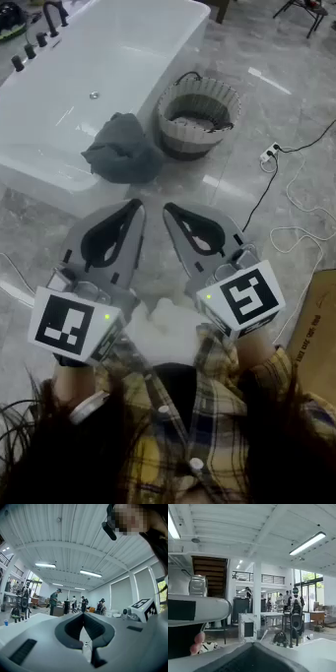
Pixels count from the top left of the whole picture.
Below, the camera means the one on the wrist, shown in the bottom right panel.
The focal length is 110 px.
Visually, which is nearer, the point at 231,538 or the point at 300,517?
the point at 300,517

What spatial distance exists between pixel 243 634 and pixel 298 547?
2.673m

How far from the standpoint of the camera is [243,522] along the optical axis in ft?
6.976

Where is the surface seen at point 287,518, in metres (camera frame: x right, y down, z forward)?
(0.725, -1.436, 1.915)

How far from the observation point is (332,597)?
4794mm

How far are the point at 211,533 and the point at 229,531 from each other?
498mm

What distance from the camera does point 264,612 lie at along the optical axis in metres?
3.881

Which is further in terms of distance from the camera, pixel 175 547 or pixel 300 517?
pixel 175 547

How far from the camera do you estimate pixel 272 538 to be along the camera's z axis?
271.1cm

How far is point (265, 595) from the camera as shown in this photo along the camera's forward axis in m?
6.156

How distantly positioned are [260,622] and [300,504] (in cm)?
332.8

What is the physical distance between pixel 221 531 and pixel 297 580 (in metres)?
4.631

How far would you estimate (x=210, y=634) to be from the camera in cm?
288.2

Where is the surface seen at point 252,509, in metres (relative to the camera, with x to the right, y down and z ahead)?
(0.001, -1.478, 1.747)

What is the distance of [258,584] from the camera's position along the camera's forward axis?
11.660 ft

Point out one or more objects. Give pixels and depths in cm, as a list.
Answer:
- bathtub (331, 651): 112.5 cm

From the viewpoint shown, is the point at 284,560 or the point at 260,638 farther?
the point at 284,560

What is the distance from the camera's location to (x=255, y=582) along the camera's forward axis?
3521mm
